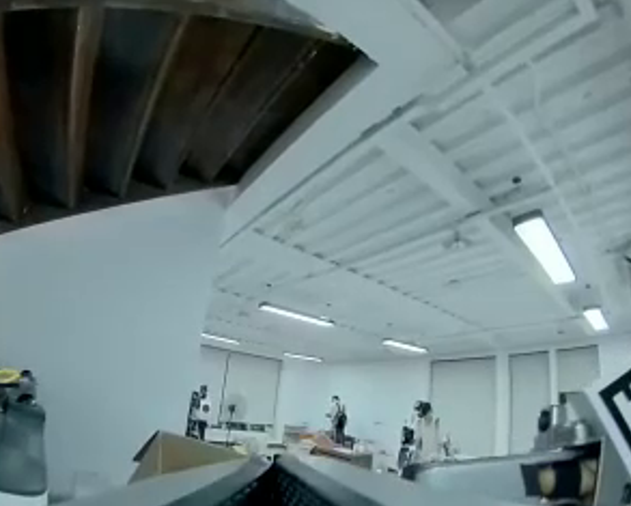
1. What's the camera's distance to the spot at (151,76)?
36.8 inches.
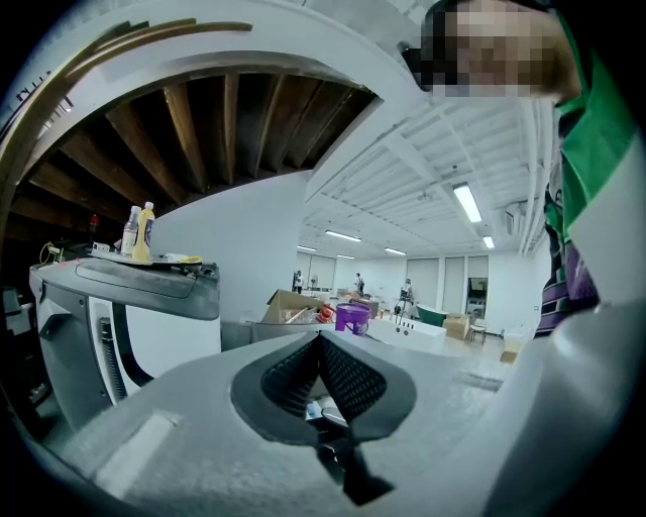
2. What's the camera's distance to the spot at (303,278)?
198.2 inches.
